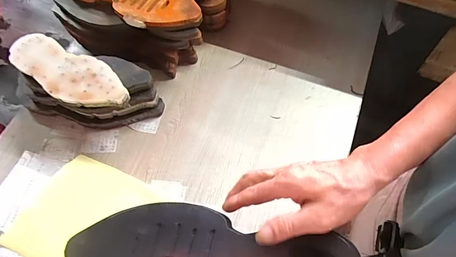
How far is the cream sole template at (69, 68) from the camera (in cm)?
57.3
